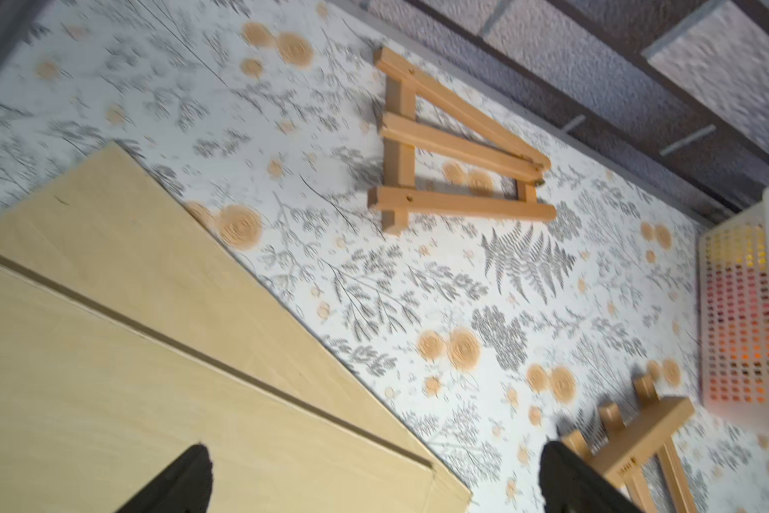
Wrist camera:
(1) Robot, how far forward along the approach axis is the easel at (639, 440) from your fingertips? (in m)
Solution: 0.194
(2) How long is a straight line from the fingertips to the pale plywood board at (43, 407)? (in m)
Solution: 0.269
(3) How much do the fingers need to go left or right to get in line with the easel at (639, 440)? (in m) Use signs: + is left.
Solution: -0.301
